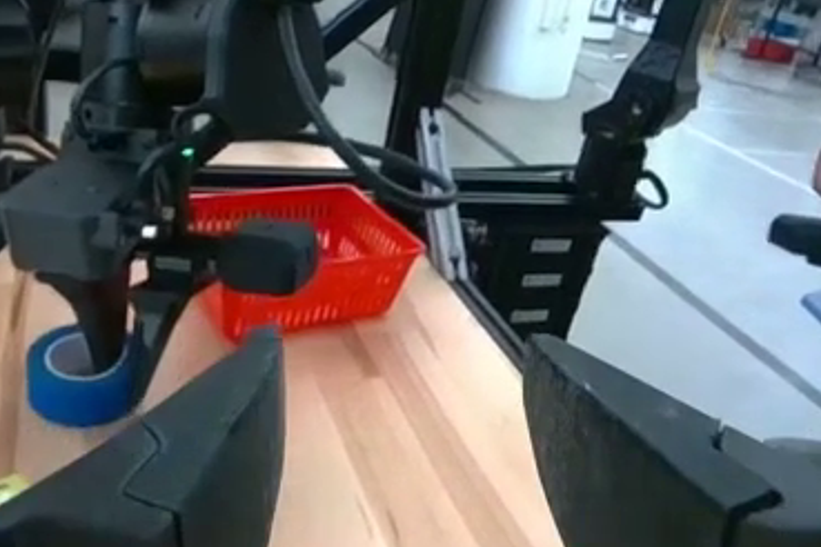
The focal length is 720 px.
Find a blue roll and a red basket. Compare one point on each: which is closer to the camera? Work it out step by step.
Blue roll: at (81, 401), depth ~ 36.4 cm
Red basket: at (372, 261), depth ~ 48.0 cm
Compare the depths: 36.4 < 48.0
Answer: blue roll
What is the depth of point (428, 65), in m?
0.607
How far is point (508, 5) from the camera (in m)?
3.934
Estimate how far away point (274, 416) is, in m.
0.093
